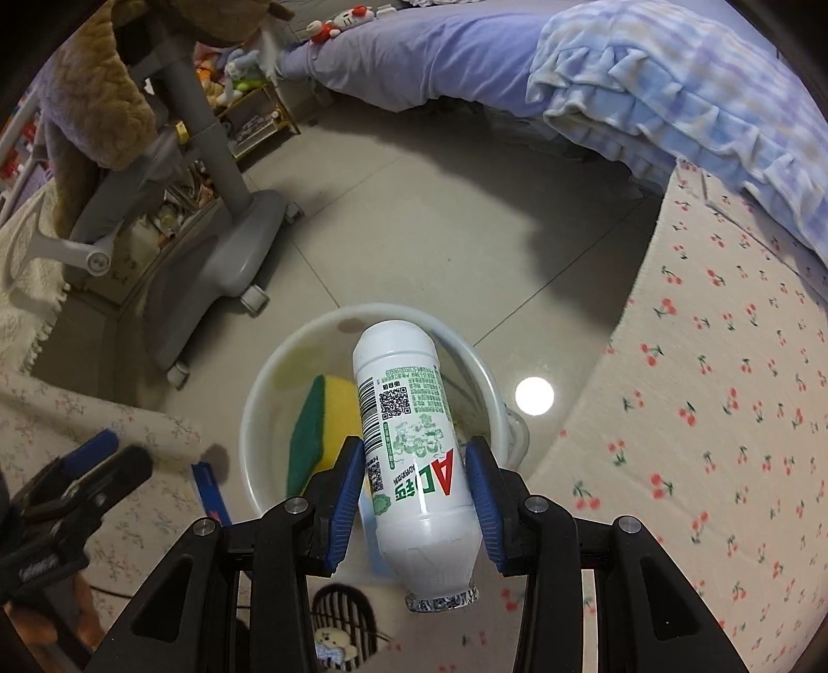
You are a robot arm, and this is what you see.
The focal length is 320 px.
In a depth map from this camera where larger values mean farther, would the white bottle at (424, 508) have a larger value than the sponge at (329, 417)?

no

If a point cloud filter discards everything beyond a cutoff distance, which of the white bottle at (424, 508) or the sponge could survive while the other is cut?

the white bottle

